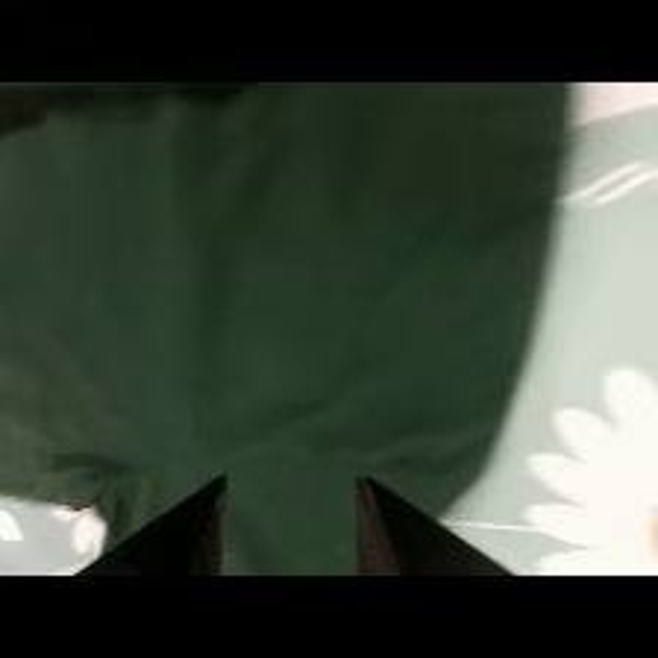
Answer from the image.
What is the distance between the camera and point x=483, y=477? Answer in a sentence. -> In this image, the depth of point x=483, y=477 is roughly 9.8 inches.
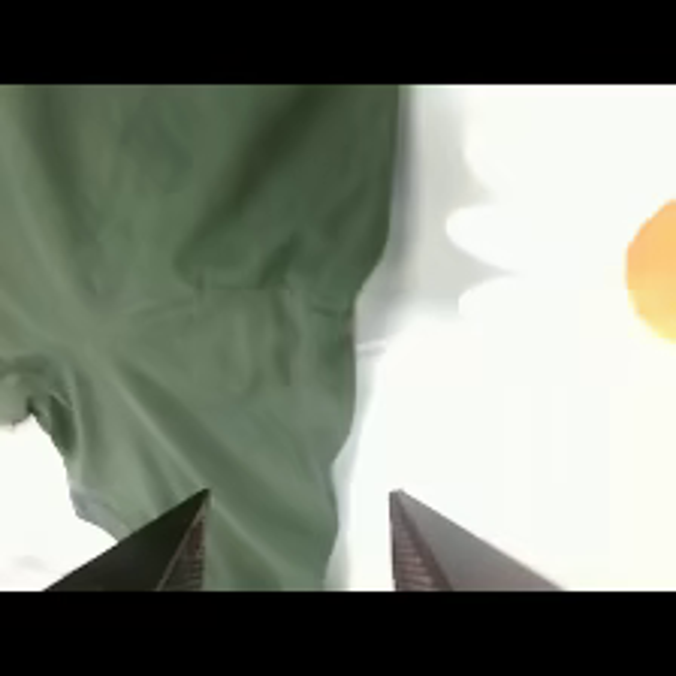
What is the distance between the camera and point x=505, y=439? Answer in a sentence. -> In this image, the depth of point x=505, y=439 is roughly 7.9 inches.
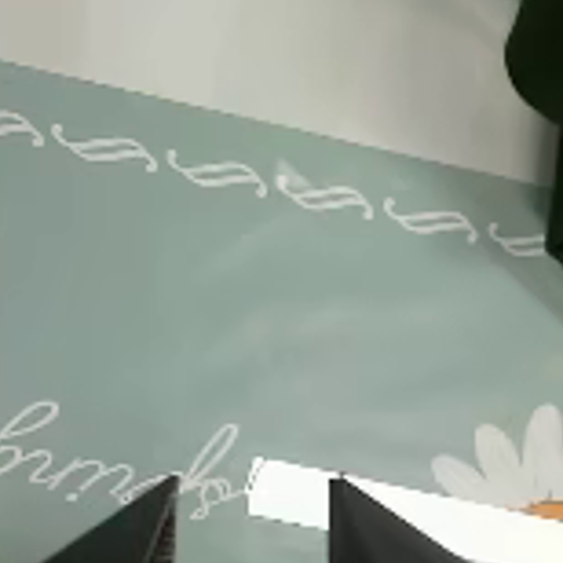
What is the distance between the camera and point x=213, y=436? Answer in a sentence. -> In this image, the depth of point x=213, y=436 is roughly 12.2 inches.
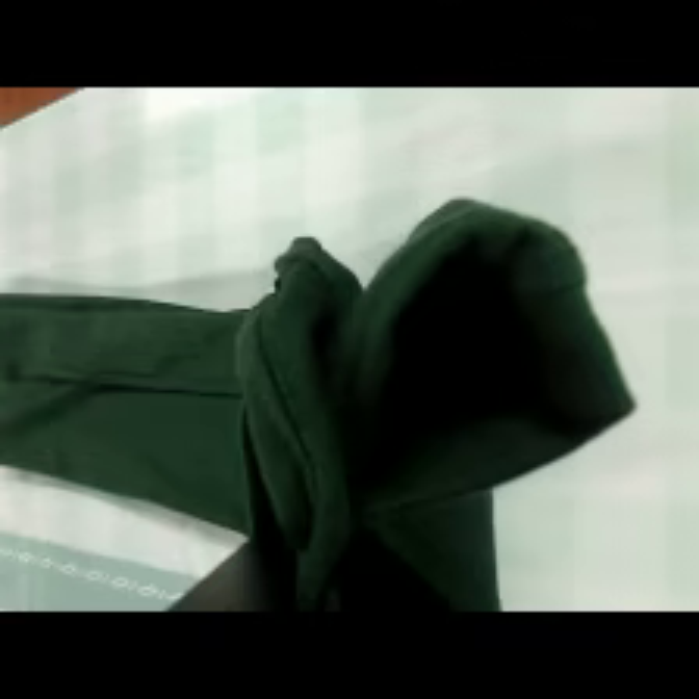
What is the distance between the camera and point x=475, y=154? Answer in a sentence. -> In this image, the depth of point x=475, y=154 is roughly 14.3 inches.
